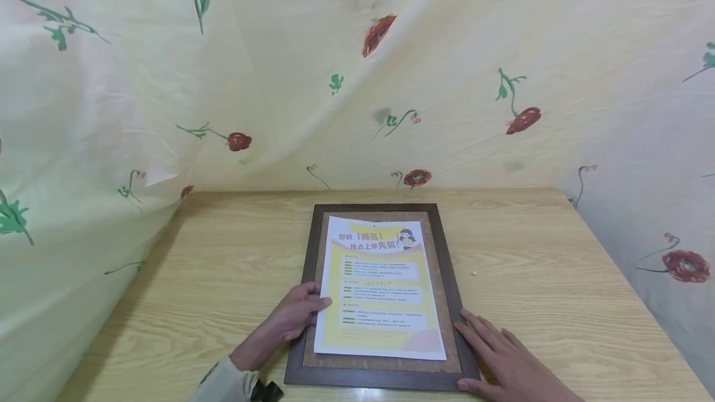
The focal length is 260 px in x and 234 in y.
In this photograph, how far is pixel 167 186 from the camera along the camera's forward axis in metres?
0.58

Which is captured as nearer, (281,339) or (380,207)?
(281,339)

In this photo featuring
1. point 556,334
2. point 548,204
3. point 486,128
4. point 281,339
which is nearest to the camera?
point 281,339

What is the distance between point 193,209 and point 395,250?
534 mm

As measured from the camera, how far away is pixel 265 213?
2.228ft

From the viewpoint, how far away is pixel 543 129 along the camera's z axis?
529 mm

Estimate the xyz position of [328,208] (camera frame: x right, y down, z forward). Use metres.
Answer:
(-0.049, 0.020, 0.653)

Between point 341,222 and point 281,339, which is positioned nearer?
point 281,339

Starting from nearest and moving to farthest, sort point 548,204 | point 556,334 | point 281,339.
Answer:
point 281,339, point 556,334, point 548,204

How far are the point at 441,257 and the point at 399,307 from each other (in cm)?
14.6

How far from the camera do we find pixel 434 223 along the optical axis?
60.2 centimetres

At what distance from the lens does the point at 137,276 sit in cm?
57.3

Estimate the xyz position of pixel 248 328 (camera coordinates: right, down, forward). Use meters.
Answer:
(-0.185, 0.259, 0.488)

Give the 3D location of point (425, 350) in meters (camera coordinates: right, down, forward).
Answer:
(0.124, 0.268, 0.427)

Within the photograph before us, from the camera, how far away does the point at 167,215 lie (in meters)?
0.66

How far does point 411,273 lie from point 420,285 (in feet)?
0.10

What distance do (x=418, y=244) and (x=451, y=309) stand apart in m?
0.15

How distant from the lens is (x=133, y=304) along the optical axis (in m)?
0.53

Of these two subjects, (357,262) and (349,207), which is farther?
(349,207)

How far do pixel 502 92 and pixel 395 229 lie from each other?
14.12 inches

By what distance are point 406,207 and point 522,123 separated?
30.2 centimetres

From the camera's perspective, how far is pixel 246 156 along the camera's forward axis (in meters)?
0.63

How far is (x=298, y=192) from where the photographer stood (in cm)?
74.0
